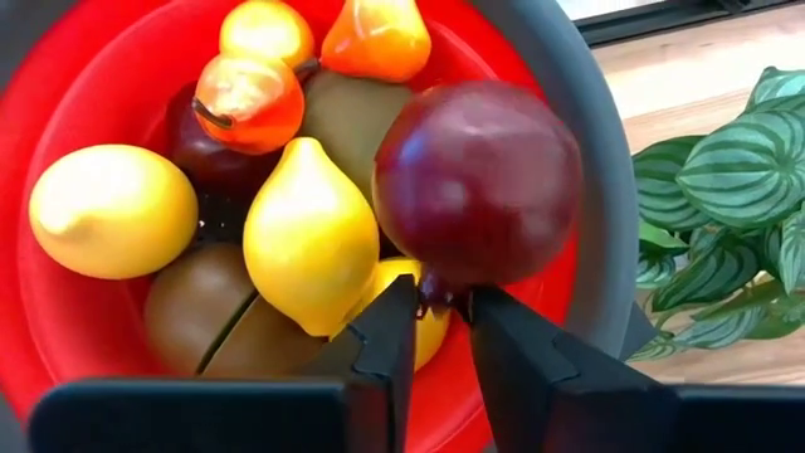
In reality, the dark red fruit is 0.044 m wide.
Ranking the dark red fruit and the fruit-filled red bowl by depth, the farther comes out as the fruit-filled red bowl.
